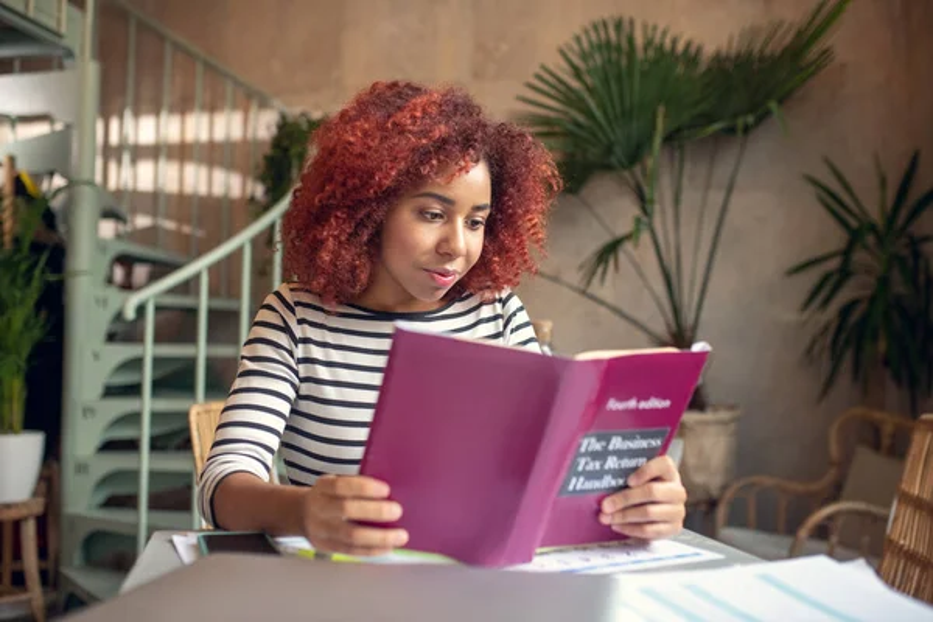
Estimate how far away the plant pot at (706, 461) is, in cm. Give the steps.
Edge pixels: (712, 406), (700, 503)
Actual size ≈ 34.8 cm
Size in pixels = √((712 - 700)² + (503 - 406)²) = 98 px
Focal length ≈ 810 px
Depth = focal length · actual size / size in pixels = 810 · 34.8 / 98 = 287.6 cm
